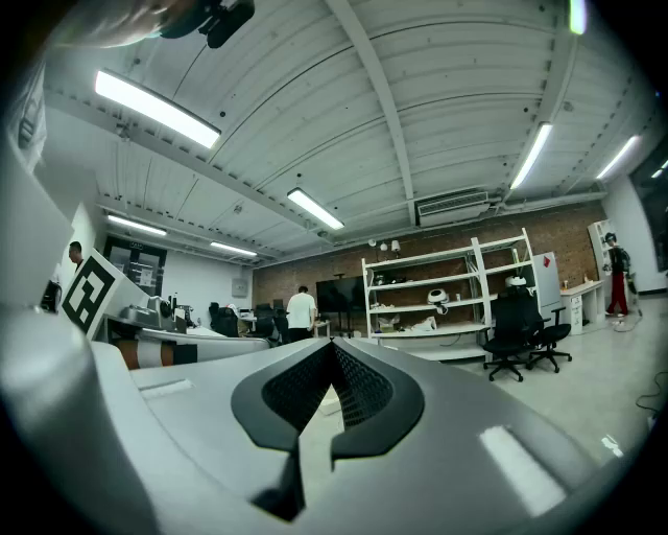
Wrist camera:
Is the spot at pixel (288,320) more in the foreground than the spot at pixel (198,284)? (yes/no)
yes
What's the camera's distance to the spot at pixel (323,309)? Roughly is fine.
3.4 m
Depth reading at the spot at pixel (253,189)? Roughly is fine.
2.0 m
Could you figure out which of the spot at pixel (374,194) and the spot at pixel (270,254) is farther away?
the spot at pixel (270,254)
please estimate depth for the spot at pixel (323,213)
Roughly is fine.
2.2 m
